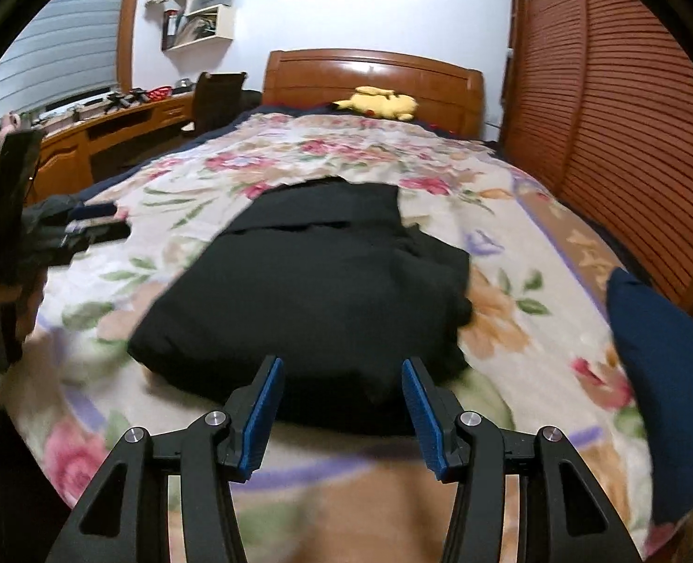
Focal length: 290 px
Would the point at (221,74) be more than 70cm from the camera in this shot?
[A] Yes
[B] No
A
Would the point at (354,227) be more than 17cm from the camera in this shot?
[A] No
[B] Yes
B
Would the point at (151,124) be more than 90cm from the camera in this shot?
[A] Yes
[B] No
A
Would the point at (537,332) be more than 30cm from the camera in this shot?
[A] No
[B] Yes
A
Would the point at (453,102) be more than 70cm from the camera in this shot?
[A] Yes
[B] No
A
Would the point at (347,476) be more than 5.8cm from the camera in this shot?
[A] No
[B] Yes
B
